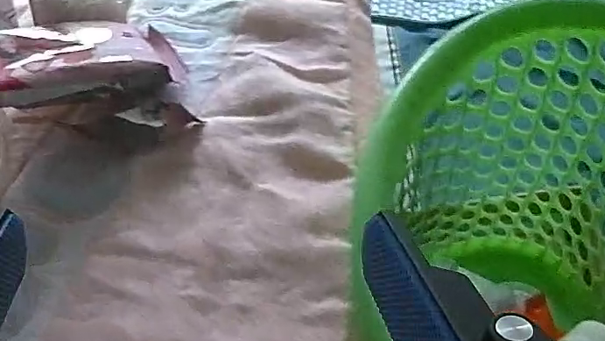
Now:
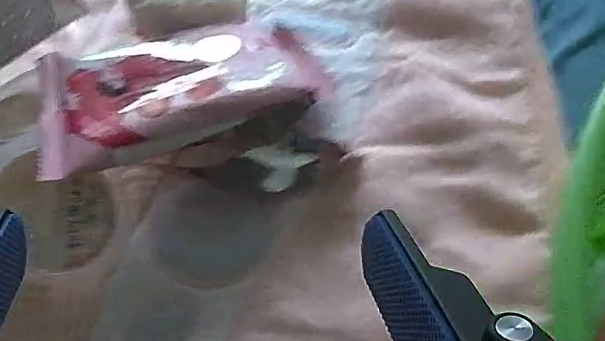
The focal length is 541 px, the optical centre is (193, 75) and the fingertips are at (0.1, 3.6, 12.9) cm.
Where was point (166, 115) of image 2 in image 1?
[45, 72]
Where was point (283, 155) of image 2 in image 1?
[138, 119]
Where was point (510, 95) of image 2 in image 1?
[334, 81]
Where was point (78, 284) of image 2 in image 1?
out of view
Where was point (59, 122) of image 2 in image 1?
out of view
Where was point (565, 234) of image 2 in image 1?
[366, 178]
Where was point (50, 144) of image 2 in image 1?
out of view
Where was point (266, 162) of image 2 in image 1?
[124, 123]
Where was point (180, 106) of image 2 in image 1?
[57, 67]
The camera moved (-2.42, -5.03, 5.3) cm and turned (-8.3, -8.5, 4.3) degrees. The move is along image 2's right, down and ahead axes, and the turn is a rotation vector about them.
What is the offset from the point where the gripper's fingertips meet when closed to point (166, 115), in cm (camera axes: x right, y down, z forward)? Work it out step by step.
Match in image 1: (45, 72)
Lens distortion: small
Without the rotation = (45, 72) rotated by (8.3, 8.5, -4.3) degrees = (125, 2)
Disparity in y = 2 - 115 = -113 px
Pixels from centre = 2 - 75 = -73 px
Depth = (focal length · move down - pixels from centre · move ahead) / disparity = (541 · (-5.03) - (-73) · 5.3) / (-113) = (-2721.23 - (-386.9)) / (-113) = -2334.33 / (-113) = 20.7 cm
Right of the camera = (x - centre x) · depth / focal length = (166 - 193) · 20.7 / 541 = -1.0 cm
Down from the camera = (y - centre y) · depth / focal length = (115 - 75) · 20.7 / 541 = 1.5 cm
From the fingertips = (right, down, depth) - fingertips = (-1.0, 1.5, 20.7) - (0.1, 3.6, 12.9) = (-1.1, -2.1, 7.8) cm
Is that point where the fingertips would close? no
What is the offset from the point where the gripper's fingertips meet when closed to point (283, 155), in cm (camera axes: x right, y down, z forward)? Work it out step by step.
Match in image 1: (138, 119)
Lens distortion: small
Without the rotation = (138, 119) rotated by (8.3, 8.5, -4.3) degrees = (219, 41)
Disparity in y = 41 - 155 = -114 px
Pixels from centre = 41 - 75 = -34 px
Depth = (focal length · move down - pixels from centre · move ahead) / disparity = (541 · (-5.03) - (-34) · 5.3) / (-114) = (-2721.23 - (-180.2)) / (-114) = -2541.03 / (-114) = 22.3 cm
Right of the camera = (x - centre x) · depth / focal length = (283 - 193) · 22.3 / 541 = 3.7 cm
Down from the camera = (y - centre y) · depth / focal length = (155 - 75) · 22.3 / 541 = 3.3 cm
From the fingertips = (right, down, depth) - fingertips = (3.7, 3.3, 22.3) - (0.1, 3.6, 12.9) = (3.6, -0.3, 9.4) cm
Is that point where the fingertips would close? no
